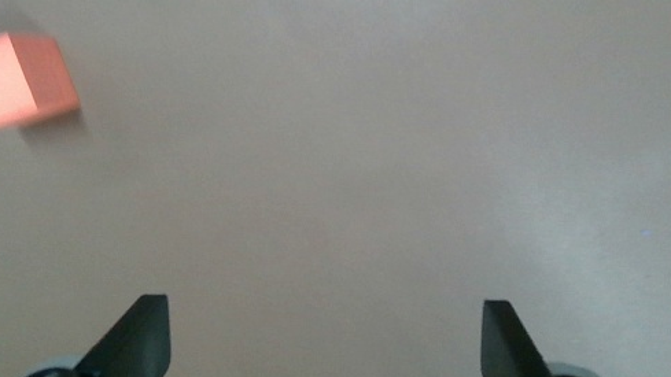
Is the gripper more to the left than the pink block at 13,80 is? Write 1 for yes and 0 for no. Answer: 0
Question for the scene: gripper goes 10 cm ahead in its facing direction — is the pink block at 13,80 still beyond it? Write 1 for yes and 0 for no. Answer: 1
